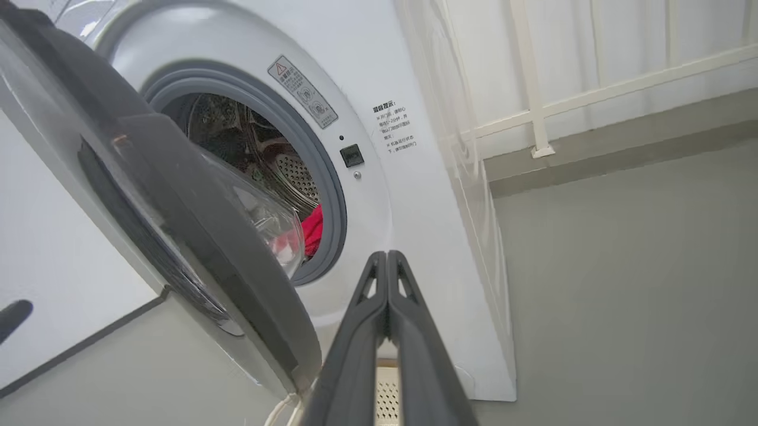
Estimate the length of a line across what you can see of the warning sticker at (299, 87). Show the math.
True size ≈ 8.1 cm
Endpoints: (275, 62), (332, 122)
Size in pixels = √((332 - 275)² + (122 - 62)²) = 83 px
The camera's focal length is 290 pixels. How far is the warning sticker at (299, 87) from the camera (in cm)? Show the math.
Depth = focal length × true size / size in pixels = 290 × 8.1 / 83 = 28.3 cm
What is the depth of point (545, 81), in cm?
104.8
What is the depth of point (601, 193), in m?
0.86
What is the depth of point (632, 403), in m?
0.41
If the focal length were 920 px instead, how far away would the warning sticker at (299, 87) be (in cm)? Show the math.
Depth = focal length × true size / size in pixels = 920 × 8.1 / 83 = 89.8 cm
